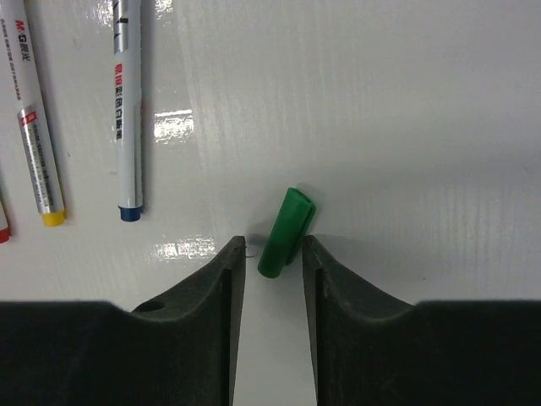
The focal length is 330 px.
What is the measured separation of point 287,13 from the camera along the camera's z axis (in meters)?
0.122

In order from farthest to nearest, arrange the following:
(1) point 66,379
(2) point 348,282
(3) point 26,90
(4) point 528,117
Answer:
(3) point 26,90
(4) point 528,117
(2) point 348,282
(1) point 66,379

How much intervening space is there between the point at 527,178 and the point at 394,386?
0.402 feet

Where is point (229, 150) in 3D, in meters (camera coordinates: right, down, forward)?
(-0.020, -0.024, 0.142)

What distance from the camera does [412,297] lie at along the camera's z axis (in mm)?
149

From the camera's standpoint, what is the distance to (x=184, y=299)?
8.0 centimetres

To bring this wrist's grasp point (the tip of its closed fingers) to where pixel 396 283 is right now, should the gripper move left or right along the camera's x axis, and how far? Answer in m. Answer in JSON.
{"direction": "right", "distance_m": 0.055}

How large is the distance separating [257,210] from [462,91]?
0.093 m

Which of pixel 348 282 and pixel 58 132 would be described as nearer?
pixel 348 282

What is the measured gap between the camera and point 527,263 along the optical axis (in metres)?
0.136

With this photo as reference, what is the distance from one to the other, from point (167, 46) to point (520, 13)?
0.128 meters

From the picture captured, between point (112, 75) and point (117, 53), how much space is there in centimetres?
1.4

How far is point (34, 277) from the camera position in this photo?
0.184 meters

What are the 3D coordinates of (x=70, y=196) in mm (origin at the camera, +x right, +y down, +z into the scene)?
(-102, -5, 164)

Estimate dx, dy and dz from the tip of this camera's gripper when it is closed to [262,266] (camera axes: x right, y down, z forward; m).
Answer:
(-0.005, 0.011, 0.002)

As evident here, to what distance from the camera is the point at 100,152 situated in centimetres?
15.4

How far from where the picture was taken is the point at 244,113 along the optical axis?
0.137 metres

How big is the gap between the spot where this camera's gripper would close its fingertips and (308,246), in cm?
2.5

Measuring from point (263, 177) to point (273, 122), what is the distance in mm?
24

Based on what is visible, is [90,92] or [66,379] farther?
[90,92]

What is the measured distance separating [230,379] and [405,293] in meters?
0.091

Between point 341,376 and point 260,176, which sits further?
point 260,176

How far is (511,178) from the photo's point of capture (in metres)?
0.127

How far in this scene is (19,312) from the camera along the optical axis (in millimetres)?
34

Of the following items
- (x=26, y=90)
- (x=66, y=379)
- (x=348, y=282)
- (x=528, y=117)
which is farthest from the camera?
(x=26, y=90)

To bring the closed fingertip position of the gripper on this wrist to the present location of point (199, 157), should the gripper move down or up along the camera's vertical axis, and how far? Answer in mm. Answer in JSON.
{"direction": "up", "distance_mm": 38}

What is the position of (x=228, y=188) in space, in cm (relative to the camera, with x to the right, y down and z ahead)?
(-2.1, -0.9, 14.8)
